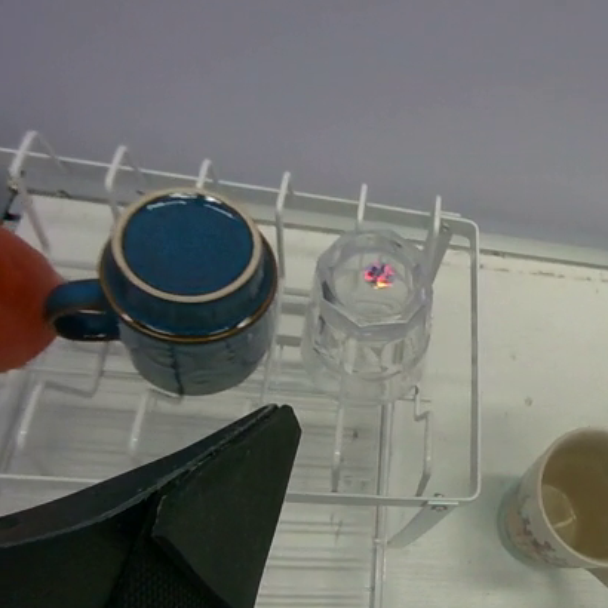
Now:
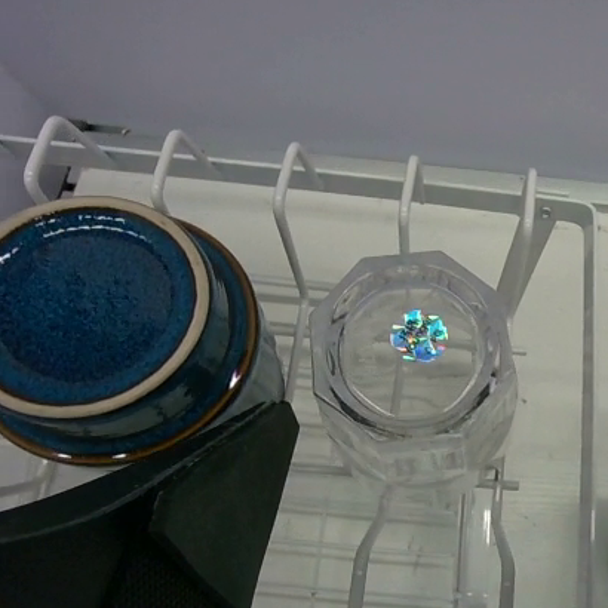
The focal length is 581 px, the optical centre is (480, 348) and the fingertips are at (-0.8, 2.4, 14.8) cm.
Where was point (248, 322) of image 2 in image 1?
[269, 276]
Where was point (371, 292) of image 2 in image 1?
[349, 257]
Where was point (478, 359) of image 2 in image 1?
[412, 293]
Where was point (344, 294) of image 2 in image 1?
[332, 255]
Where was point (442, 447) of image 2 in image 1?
[390, 336]
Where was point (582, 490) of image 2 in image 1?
[471, 468]
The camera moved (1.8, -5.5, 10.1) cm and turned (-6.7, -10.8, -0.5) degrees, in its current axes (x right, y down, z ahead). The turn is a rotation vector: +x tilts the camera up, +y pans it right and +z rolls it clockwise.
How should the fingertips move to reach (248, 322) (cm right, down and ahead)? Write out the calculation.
Match in image 1: (269, 276)
Lens distortion: small
With the camera's turn undone = (269, 276) rotated by (6.7, 10.8, 0.5) degrees = (384, 209)
Parallax in x = 384 − 248 = 136 px
Pixels from centre = 384 − 480 = -96 px
Depth = (focal length × move right − pixels from centre × move ahead) ÷ parallax = (581 × 1.8 − (-96) × 10.1) ÷ 136 = (1045.8 − (-969.6)) ÷ 136 = 2015.4 ÷ 136 = 14.8 cm
Right of the camera = (x − centre x) × depth ÷ focal length = (248 − 480) × 14.8 ÷ 581 = -5.9 cm
Down from the camera = (y − centre y) × depth ÷ focal length = (322 − 348) × 14.8 ÷ 581 = -0.7 cm
From the fingertips = (right, down, depth) − fingertips = (-5.9, -0.7, 14.8) − (-0.8, 2.4, 14.8) = (-5.1, -3.1, 0.0) cm
If I closed now, would that point be between the fingertips? no
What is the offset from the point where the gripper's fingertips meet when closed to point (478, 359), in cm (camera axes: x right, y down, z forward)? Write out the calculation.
Match in image 1: (412, 293)
Lens distortion: small
With the camera's turn undone = (412, 293) rotated by (6.7, 10.8, 0.5) degrees = (523, 223)
Parallax in y = 223 − 359 = -136 px
Pixels from centre = 223 − 348 = -125 px
Depth = (focal length × move down − pixels from centre × move ahead) ÷ parallax = (581 × (-5.5) − (-125) × 10.1) ÷ (-136) = (-3195.5 − (-1262.5)) ÷ (-136) = -1933 ÷ (-136) = 14.2 cm
Right of the camera = (x − centre x) × depth ÷ focal length = (478 − 480) × 14.2 ÷ 581 = 0.0 cm
Down from the camera = (y − centre y) × depth ÷ focal length = (359 − 348) × 14.2 ÷ 581 = 0.3 cm
From the fingertips = (right, down, depth) − fingertips = (0.0, 0.3, 14.2) − (-0.8, 2.4, 14.8) = (0.8, -2.1, -0.6) cm
If I closed now, would that point be between the fingertips? no
